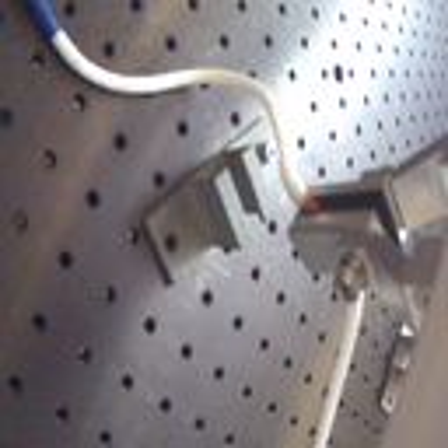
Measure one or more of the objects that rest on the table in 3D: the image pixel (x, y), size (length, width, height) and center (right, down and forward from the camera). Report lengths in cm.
gray metal bracket: [215, 204], [8.1, 3.1, 3.0], [0.2, -1.0, 18.9] cm

